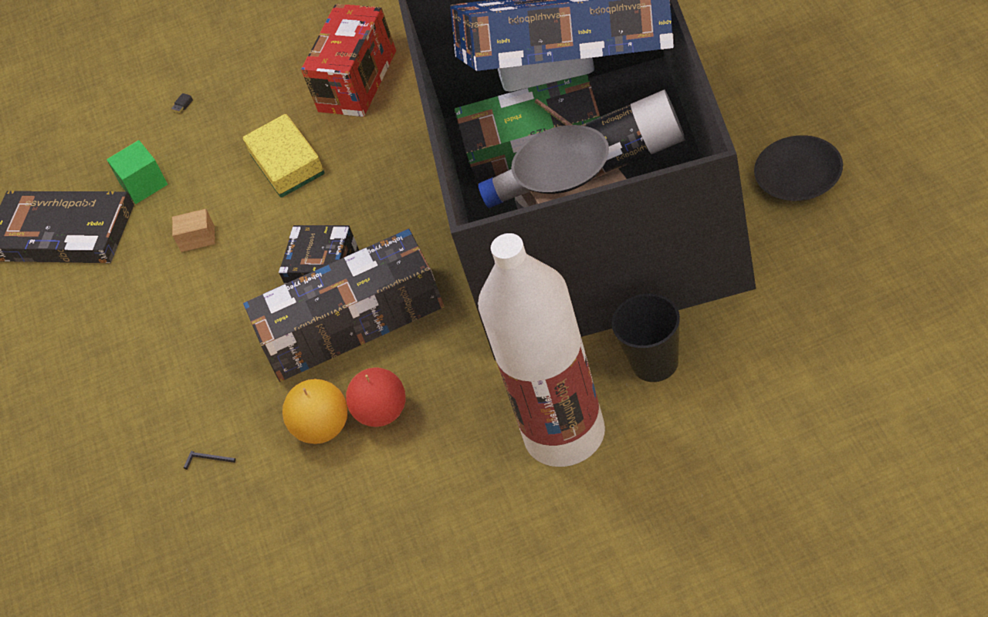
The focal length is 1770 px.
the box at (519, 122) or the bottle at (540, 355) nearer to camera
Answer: bottle
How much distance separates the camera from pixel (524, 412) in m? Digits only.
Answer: 1.80
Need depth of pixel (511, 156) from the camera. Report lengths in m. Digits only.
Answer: 2.09
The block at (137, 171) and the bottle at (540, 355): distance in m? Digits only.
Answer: 0.73
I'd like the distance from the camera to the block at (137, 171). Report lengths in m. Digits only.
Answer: 2.21
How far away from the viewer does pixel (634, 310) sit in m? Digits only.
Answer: 1.90
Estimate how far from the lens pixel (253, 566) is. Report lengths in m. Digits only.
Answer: 1.87
